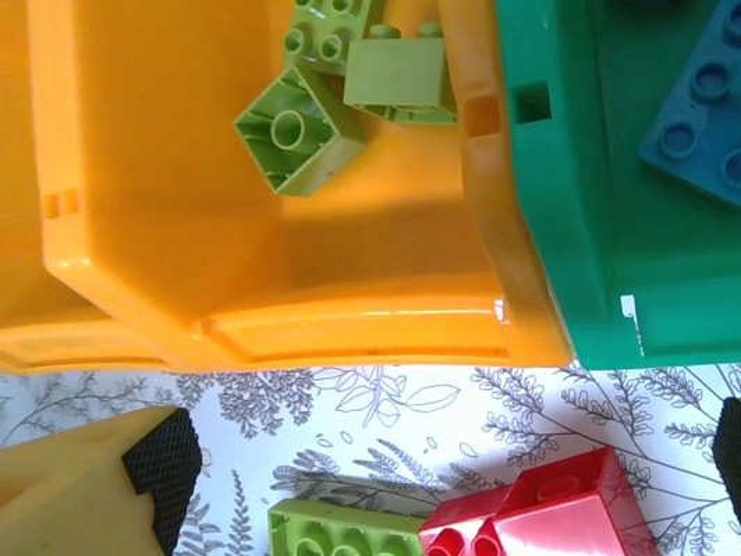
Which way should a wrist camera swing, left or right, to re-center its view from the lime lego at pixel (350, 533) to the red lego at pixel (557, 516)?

Right

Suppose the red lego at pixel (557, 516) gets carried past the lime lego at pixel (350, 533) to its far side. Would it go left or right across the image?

Left

